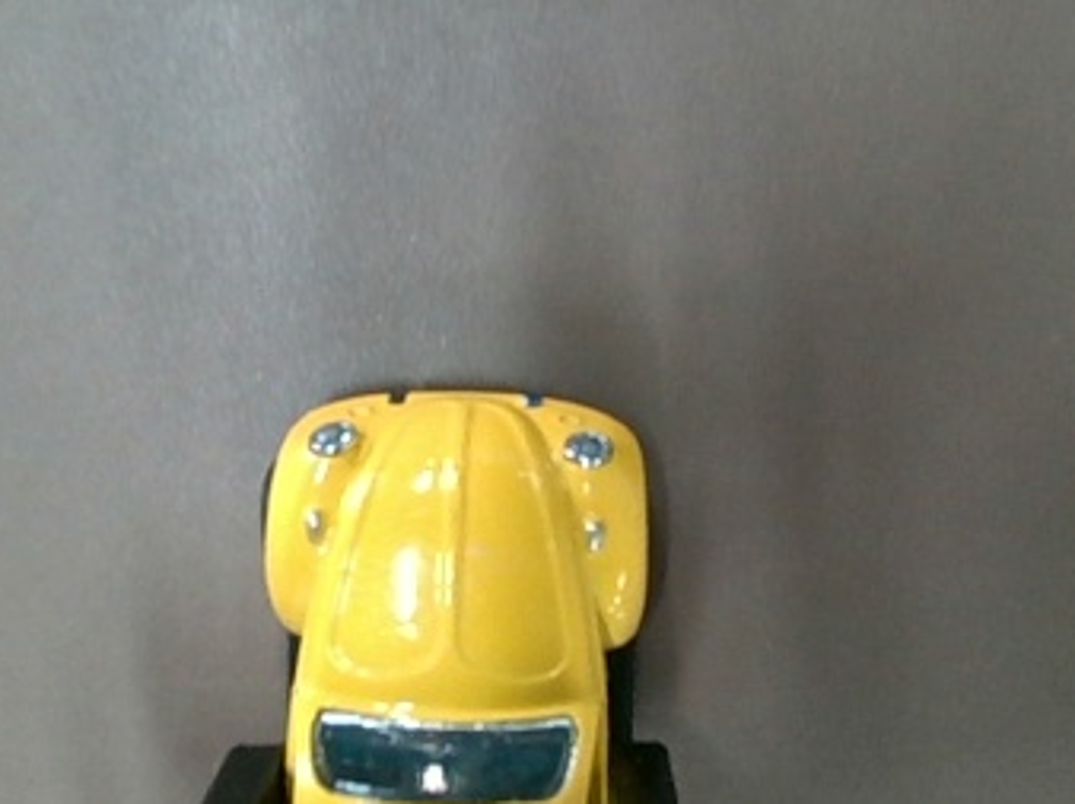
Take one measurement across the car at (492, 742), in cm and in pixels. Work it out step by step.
True size ≈ 3.6 cm
Edges: (287, 742), (609, 742)
Size in the image = 609 − 287 = 322 px
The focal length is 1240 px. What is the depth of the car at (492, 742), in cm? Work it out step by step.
Distance from the camera = focal length × true size ÷ size in the image = 1240 × 3.6 ÷ 322 = 13.9 cm
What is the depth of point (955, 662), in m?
0.16
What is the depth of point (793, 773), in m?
0.17
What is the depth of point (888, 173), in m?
0.16
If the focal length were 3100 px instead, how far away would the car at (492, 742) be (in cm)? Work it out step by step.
Distance from the camera = focal length × true size ÷ size in the image = 3100 × 3.6 ÷ 322 = 34.7 cm
